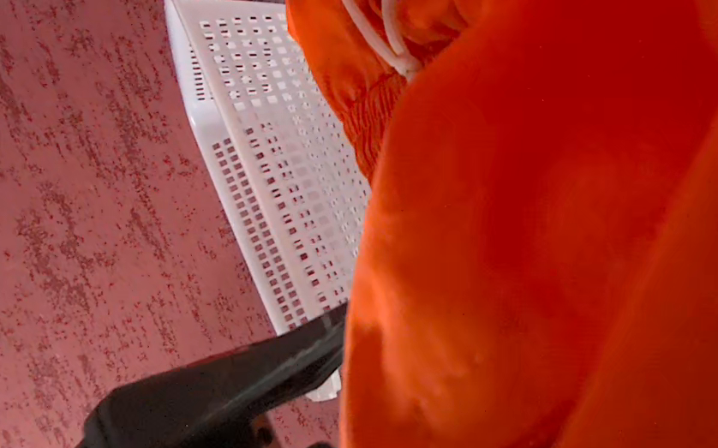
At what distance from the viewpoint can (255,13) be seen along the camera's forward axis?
0.524 m

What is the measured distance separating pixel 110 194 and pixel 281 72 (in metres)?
0.298

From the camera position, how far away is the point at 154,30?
71.6 cm

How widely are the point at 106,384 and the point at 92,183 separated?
21.3cm

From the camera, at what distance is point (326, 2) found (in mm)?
258

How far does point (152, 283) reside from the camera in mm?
713

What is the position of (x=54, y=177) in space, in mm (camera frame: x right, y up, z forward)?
(-329, 49, 687)

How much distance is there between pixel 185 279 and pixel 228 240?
65 millimetres

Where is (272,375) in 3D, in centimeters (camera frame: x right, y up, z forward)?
(-1.9, -3.3, 14.1)

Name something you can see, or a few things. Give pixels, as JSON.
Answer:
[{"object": "close orange shorts", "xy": [643, 247]}]

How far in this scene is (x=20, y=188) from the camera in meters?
0.678

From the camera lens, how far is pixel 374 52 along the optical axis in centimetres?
24.0

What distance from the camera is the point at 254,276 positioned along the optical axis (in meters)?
0.679

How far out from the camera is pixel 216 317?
73.1 cm
